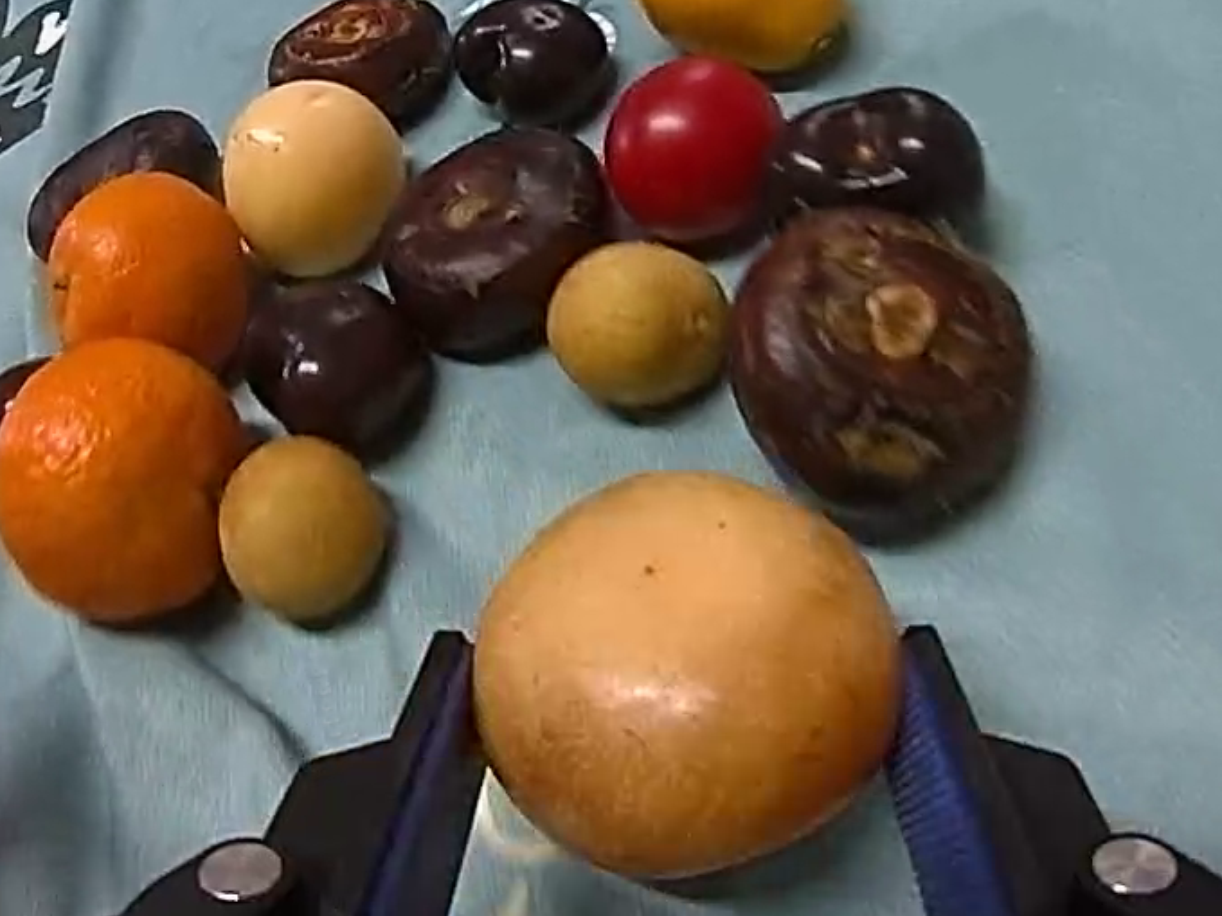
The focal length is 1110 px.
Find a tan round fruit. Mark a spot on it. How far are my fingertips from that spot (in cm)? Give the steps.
Where the fingertips would meet: at (701, 684), depth ≈ 12.9 cm
Tan round fruit: at (691, 645), depth ≈ 10.0 cm
Forward = object depth − fingertip depth = 10.0 − 12.9 = -2.9 cm
Right of the fingertips ≈ -0.1 cm
Down from the fingertips ≈ -1.2 cm
Total distance = √(forward² + right² + down²) = √((-2.9)² + (-0.1)² + (-1.2)²) = 3.1 cm
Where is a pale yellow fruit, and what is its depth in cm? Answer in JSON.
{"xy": [303, 522], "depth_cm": 15.4}
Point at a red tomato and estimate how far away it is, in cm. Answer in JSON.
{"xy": [691, 132], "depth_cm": 17.9}
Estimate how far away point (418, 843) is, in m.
0.084
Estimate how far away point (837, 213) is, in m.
0.153
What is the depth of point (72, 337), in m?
0.178
